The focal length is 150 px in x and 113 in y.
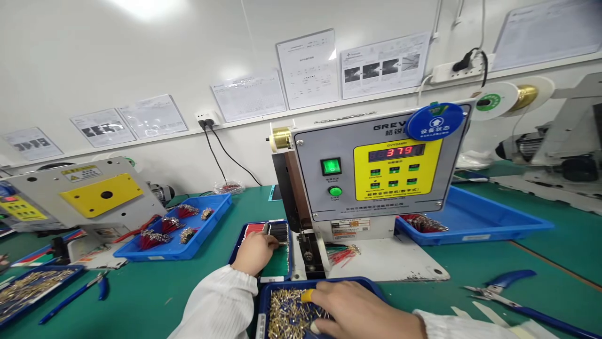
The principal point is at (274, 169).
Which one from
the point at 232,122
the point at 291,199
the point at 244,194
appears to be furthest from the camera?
the point at 244,194

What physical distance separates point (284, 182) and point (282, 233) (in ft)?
0.939

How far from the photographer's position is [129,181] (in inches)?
20.41

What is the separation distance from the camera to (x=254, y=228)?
19.28 inches

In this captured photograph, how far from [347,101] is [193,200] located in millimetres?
940

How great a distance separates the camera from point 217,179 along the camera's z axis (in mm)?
932

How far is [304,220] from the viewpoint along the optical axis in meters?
0.288

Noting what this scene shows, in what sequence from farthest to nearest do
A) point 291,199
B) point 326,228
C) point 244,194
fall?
point 244,194
point 326,228
point 291,199

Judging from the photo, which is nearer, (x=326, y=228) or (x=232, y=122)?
(x=326, y=228)

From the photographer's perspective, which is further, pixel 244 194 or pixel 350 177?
pixel 244 194

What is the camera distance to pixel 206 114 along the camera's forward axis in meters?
0.656

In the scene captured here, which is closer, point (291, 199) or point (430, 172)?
point (430, 172)

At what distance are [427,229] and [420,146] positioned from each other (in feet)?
1.082

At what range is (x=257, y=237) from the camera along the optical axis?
34.6cm

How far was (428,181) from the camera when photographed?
197 mm

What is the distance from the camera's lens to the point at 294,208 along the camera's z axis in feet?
0.914

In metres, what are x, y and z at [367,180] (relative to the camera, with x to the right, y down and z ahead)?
(0.127, 0.020, 0.202)

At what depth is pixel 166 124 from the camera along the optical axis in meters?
0.734

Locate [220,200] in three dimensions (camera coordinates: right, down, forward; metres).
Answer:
(-0.265, 0.201, 0.726)

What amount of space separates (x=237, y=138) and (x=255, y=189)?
1.213ft

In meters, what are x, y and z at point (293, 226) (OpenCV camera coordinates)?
(0.035, 0.141, 0.282)

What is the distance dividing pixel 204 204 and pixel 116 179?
36.0 cm
